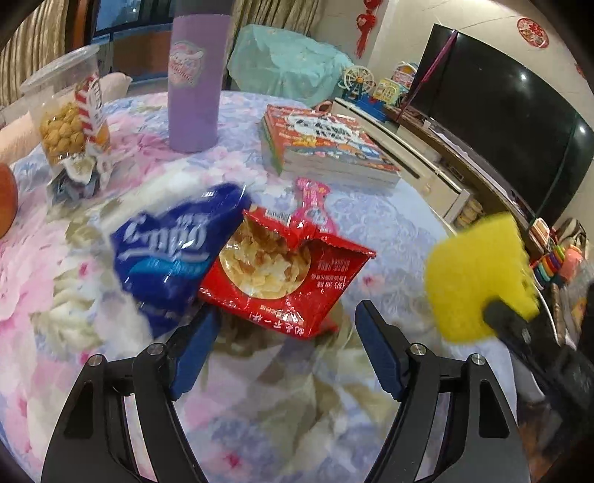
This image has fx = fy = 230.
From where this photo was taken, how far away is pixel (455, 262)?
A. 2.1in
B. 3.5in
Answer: B.
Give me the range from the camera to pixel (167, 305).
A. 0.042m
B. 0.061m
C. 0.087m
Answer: C.
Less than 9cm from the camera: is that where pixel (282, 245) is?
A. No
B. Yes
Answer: A.
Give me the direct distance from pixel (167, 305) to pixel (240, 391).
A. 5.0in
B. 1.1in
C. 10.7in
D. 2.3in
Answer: D.
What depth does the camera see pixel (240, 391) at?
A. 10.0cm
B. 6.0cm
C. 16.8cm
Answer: A.
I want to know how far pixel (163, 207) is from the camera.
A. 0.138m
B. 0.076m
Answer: A.
